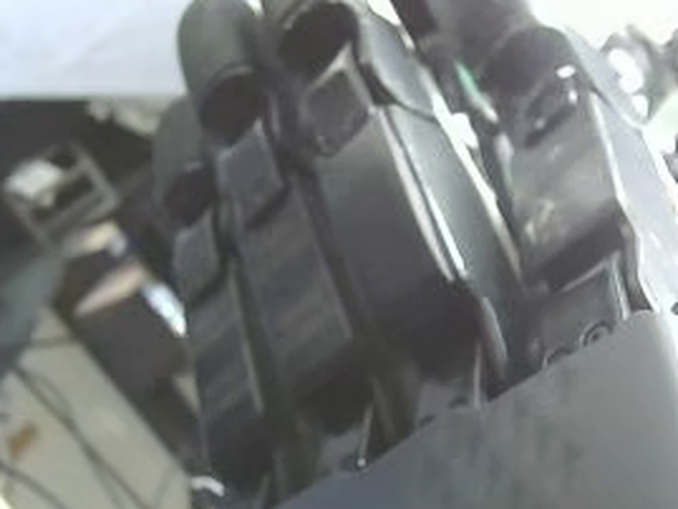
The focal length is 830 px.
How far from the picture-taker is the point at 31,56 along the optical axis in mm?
513

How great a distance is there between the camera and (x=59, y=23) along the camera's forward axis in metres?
0.506

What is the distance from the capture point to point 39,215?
5.085ft

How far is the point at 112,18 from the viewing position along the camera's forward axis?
1.795ft

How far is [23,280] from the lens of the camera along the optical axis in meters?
1.542
